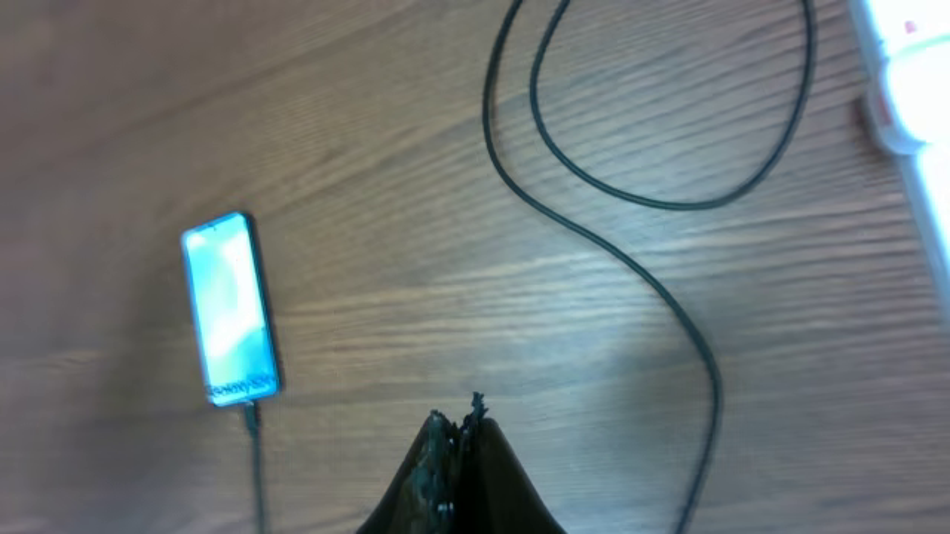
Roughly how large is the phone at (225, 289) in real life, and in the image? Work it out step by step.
Actual size ≈ 15.9 cm
Edges: (213, 220), (246, 401)
Apparent size = √((246 − 213)² + (401 − 220)²) = 184 px
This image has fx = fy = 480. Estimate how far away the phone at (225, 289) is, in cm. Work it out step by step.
Distance from the camera = focal length × actual size ÷ apparent size = 480 × 15.9 ÷ 184 = 41.5 cm
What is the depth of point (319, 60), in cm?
40.4
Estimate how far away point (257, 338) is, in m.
0.398
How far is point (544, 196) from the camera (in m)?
0.335
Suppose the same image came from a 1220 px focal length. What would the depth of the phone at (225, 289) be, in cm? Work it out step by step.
Distance from the camera = focal length × actual size ÷ apparent size = 1220 × 15.9 ÷ 184 = 105.4 cm
